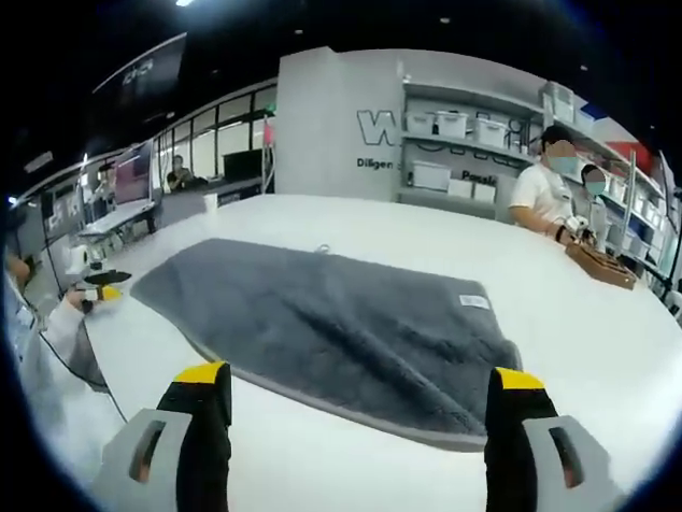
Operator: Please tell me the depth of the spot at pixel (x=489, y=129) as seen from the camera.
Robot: Approximately 4.9 feet.
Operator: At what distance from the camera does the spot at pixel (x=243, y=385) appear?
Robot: Approximately 0.7 feet.
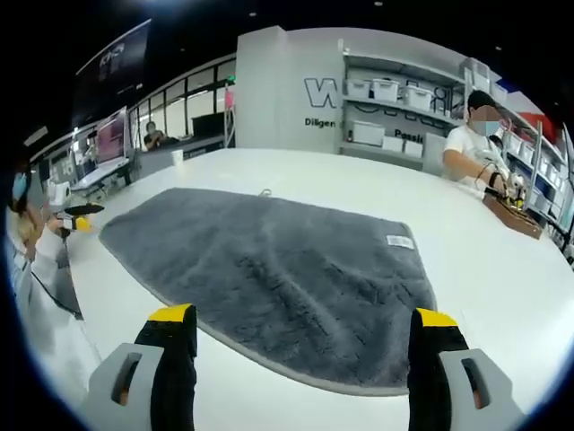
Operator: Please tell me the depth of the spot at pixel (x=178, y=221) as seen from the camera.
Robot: Approximately 1.2 feet.
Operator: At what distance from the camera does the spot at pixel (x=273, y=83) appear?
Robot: Approximately 7.4 feet.
